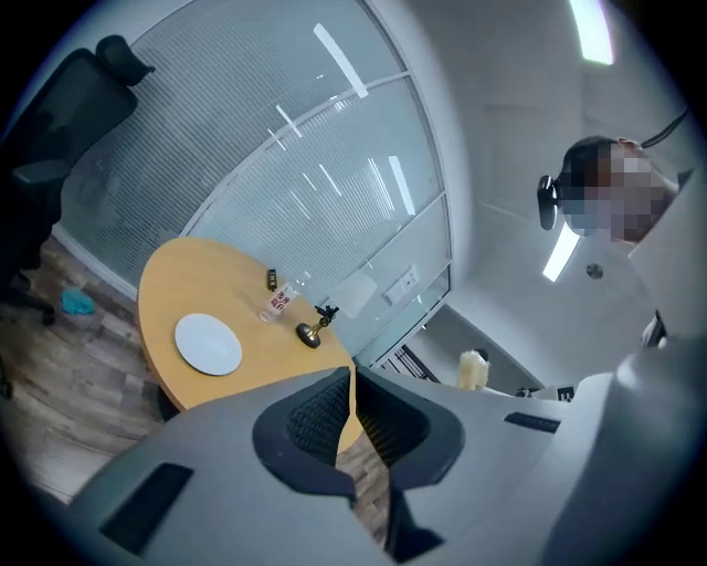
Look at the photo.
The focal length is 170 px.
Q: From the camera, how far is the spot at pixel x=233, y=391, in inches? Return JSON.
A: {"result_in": 9.9}
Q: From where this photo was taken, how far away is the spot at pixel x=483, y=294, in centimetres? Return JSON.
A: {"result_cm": 255.7}
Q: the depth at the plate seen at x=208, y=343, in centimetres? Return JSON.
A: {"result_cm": 27.8}
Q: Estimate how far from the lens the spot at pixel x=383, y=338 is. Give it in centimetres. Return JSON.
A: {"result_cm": 262.2}
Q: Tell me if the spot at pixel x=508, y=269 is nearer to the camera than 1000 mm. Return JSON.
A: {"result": false}
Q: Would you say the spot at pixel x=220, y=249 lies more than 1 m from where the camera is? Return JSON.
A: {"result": false}
